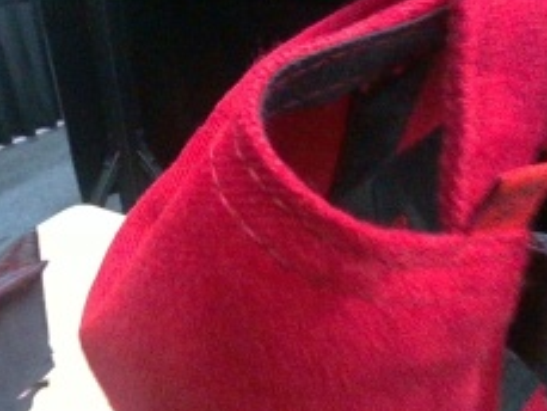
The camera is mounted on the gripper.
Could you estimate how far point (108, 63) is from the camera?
140.3 cm

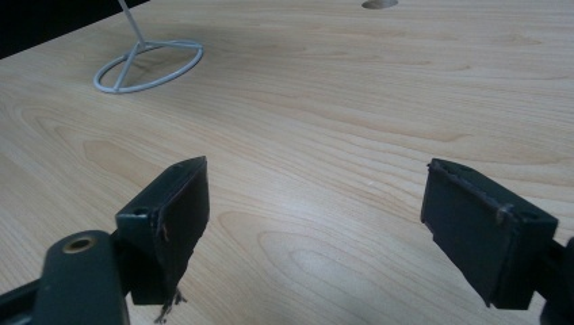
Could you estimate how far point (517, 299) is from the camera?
6.8 cm

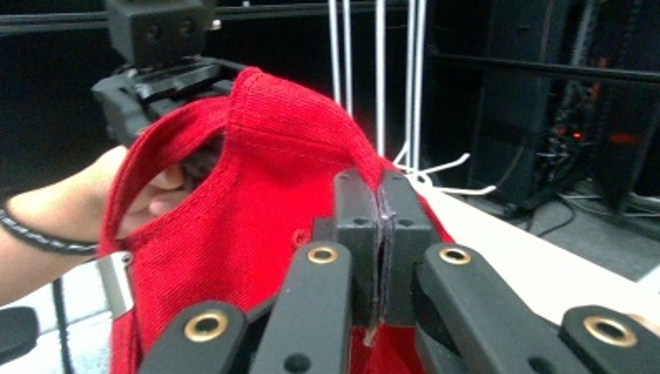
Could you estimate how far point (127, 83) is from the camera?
20.0 cm

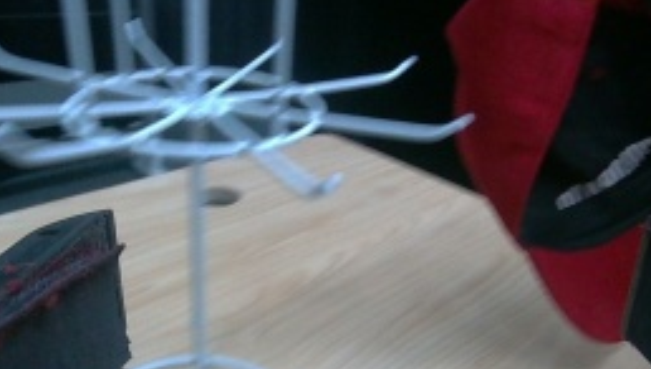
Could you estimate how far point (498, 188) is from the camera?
30.0 cm

